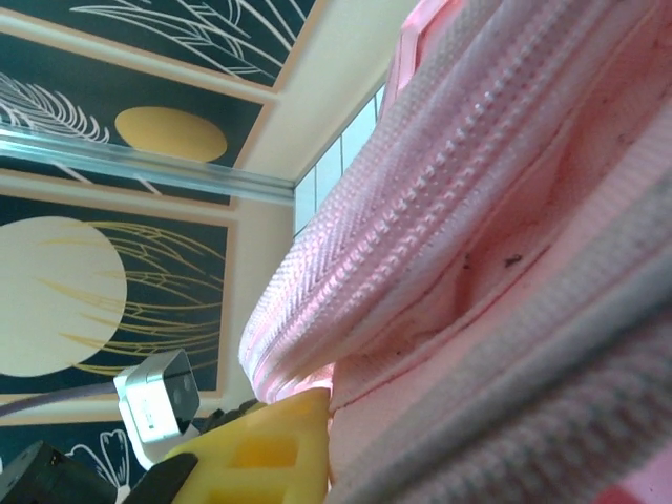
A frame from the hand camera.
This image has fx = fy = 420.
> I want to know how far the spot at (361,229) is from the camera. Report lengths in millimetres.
Roughly 86 millimeters from the viewpoint.
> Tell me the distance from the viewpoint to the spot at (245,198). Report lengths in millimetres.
Around 840 millimeters.
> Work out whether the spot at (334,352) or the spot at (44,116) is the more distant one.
The spot at (44,116) is more distant.
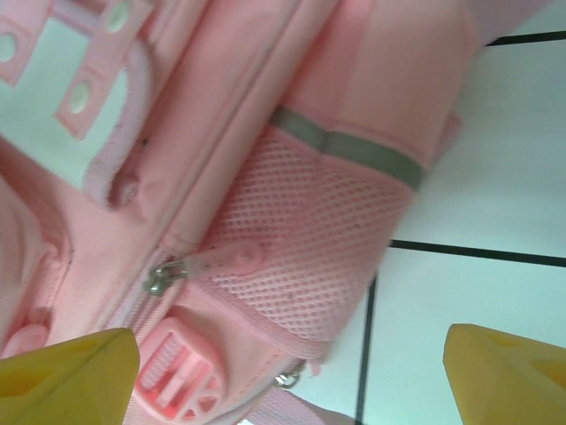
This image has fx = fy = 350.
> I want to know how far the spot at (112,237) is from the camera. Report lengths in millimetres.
Roughly 134 millimeters from the viewpoint.
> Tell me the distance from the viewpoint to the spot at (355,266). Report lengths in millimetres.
Around 128 millimeters.
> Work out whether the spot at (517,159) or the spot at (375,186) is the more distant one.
The spot at (517,159) is more distant.
